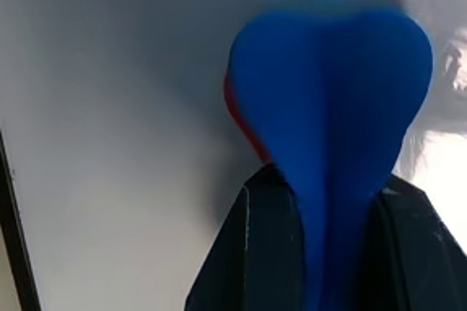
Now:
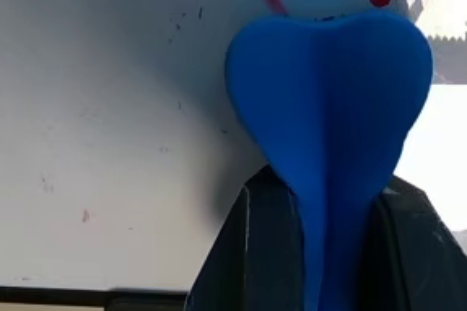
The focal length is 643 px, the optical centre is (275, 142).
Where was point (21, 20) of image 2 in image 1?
hidden
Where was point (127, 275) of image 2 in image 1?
out of view
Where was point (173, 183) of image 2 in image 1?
out of view
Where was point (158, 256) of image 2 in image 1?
out of view
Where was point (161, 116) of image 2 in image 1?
hidden
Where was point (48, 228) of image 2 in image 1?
out of view
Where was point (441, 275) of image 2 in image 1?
on the gripper
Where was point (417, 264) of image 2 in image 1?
on the gripper
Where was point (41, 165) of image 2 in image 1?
hidden
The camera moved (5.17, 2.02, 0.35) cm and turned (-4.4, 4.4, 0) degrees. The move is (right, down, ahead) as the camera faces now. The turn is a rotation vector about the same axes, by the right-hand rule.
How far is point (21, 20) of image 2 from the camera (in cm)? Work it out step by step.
Match in image 1: hidden, so can't triangulate
Estimated depth: about 12.4 cm
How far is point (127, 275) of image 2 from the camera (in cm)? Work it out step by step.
Match in image 1: out of view, so can't triangulate
Estimated depth: about 15.7 cm
